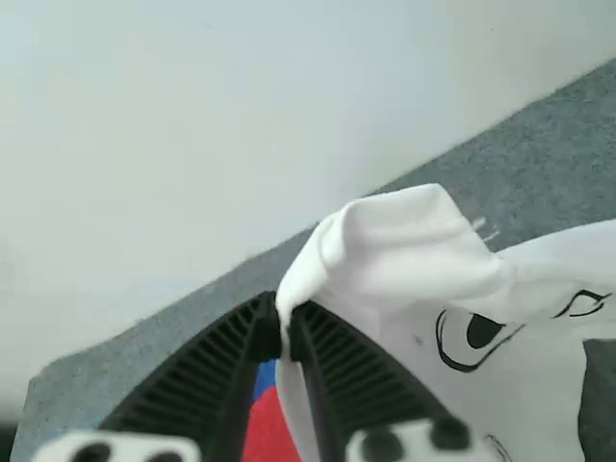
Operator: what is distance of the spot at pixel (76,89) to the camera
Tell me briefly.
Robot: Around 433 millimetres.
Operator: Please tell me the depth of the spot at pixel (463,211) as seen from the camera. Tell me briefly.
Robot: About 510 millimetres from the camera.
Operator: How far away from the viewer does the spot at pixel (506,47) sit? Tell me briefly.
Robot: Its depth is about 515 millimetres.
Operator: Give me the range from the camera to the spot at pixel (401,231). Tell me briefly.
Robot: Roughly 155 millimetres.
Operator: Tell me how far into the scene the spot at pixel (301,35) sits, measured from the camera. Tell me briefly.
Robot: Estimated at 451 millimetres.
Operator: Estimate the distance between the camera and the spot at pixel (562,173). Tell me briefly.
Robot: The spot at pixel (562,173) sits about 485 millimetres away.
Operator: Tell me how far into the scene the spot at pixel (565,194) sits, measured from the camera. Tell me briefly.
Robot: Roughly 466 millimetres.
